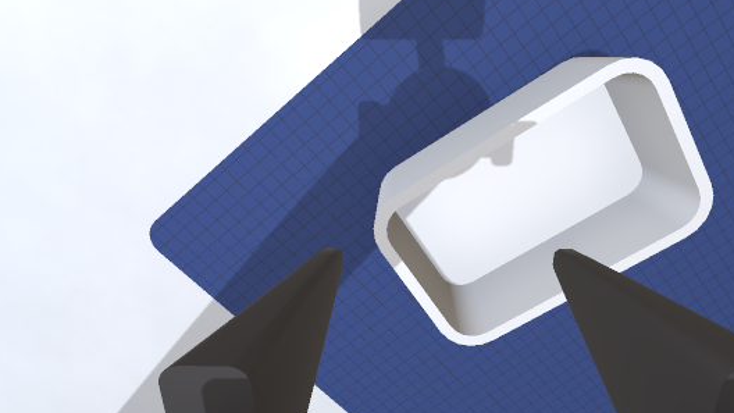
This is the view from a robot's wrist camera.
Measure how far pixel 181,280 sits above or below the gripper's centerline in the wrist view.
[A] 9.3 centimetres down
[B] 9.3 centimetres up
[A]
Estimate the straight-line distance from the gripper tips to the bin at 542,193.
[A] 9.4 centimetres
[B] 16.8 centimetres
[C] 53.1 centimetres
[D] 29.8 centimetres
[B]
What translation of the gripper, in its own frame, lands the fingertips on pixel 610,66?
[A] 8.4 centimetres to the right, 5.6 centimetres down and 9.0 centimetres forward
[B] 8.4 centimetres to the right, 5.6 centimetres up and 9.0 centimetres forward
[C] 8.4 centimetres to the left, 5.6 centimetres up and 9.0 centimetres forward
[D] 8.4 centimetres to the left, 5.6 centimetres down and 9.0 centimetres forward
[B]
Compute the distance along the gripper's forward axis from the finger tips to pixel 181,280.
[A] 26.0 centimetres
[B] 14.4 centimetres
[C] 8.0 centimetres
[B]
How far left or right of the fingertips is pixel 181,280?
[A] 18.1 centimetres to the right
[B] 18.1 centimetres to the left
[B]
